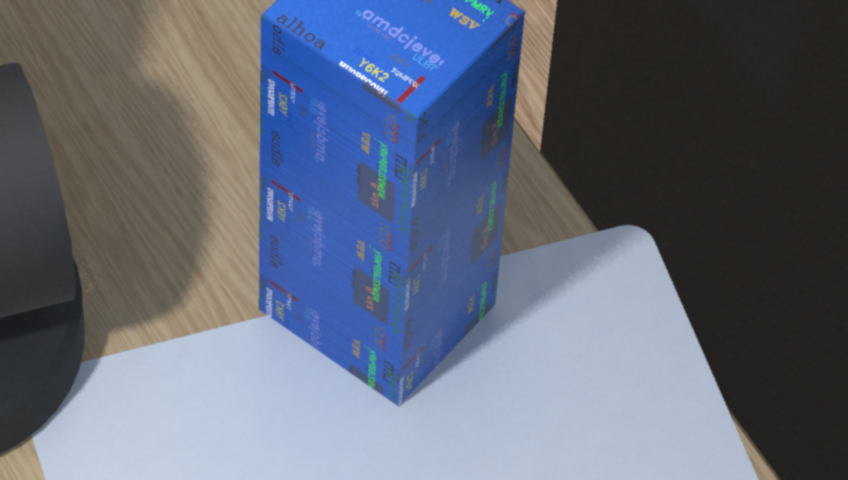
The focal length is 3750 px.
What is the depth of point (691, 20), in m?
2.13
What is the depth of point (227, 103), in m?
1.68
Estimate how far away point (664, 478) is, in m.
1.58
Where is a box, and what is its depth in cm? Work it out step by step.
Location: (384, 176)
Edge pixels: (259, 201), (505, 203)
Span in the image = √((505 − 259)² + (203 − 201)²) = 246 px
Actual span ≈ 10.2 cm
Distance from the camera = focal length × actual span ÷ span in the image = 3750 × 10.2 ÷ 246 = 155.5 cm
